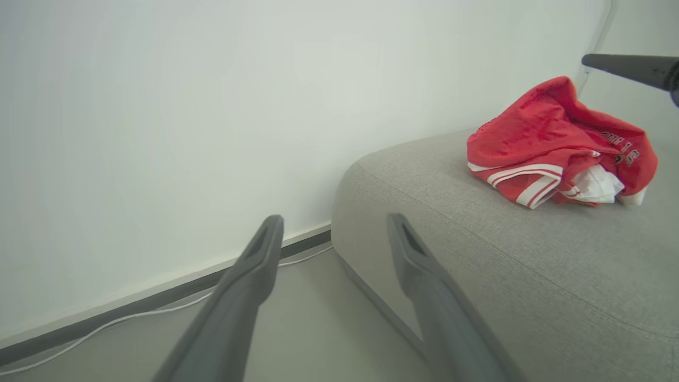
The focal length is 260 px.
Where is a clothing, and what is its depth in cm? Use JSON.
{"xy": [552, 138], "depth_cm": 34.3}
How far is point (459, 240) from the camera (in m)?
0.36
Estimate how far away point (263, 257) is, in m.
0.08
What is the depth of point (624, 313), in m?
0.24
